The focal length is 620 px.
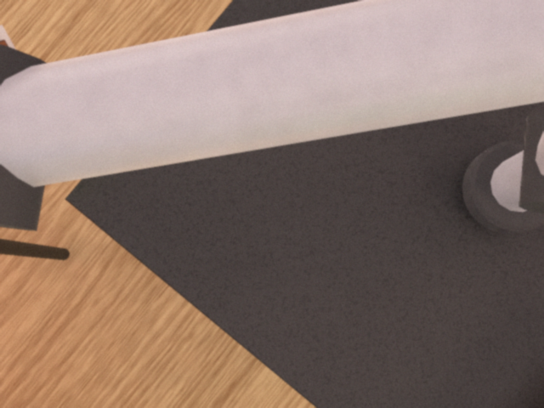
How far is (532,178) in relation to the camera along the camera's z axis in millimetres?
471

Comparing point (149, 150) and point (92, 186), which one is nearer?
point (149, 150)

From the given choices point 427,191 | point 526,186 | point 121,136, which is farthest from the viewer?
point 427,191

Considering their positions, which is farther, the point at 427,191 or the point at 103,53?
the point at 427,191

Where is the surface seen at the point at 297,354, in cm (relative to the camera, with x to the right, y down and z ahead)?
(2.6, 14.8, 60.9)

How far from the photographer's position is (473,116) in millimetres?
634

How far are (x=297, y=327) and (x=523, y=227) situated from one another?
0.776 feet

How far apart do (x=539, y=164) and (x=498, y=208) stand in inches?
5.23

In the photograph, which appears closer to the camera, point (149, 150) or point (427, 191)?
point (149, 150)

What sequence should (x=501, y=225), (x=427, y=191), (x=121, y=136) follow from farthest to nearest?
(x=427, y=191), (x=501, y=225), (x=121, y=136)

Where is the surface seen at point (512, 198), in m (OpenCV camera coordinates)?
(0.215, -0.005, 0.553)

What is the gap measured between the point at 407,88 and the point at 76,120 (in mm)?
129

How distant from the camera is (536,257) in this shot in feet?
2.02

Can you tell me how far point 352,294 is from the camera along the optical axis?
615mm

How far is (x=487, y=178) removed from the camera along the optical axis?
1.938 feet

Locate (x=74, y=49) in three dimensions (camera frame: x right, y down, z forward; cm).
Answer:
(-47.5, -37.1, 148.4)

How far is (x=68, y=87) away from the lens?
0.24 meters

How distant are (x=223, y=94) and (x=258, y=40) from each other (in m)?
0.03

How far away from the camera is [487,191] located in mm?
589

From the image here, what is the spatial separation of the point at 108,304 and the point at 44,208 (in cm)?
27.1

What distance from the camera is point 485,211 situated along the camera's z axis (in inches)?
23.12

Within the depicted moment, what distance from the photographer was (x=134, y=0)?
4.907 ft

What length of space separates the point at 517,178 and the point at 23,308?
1205 millimetres
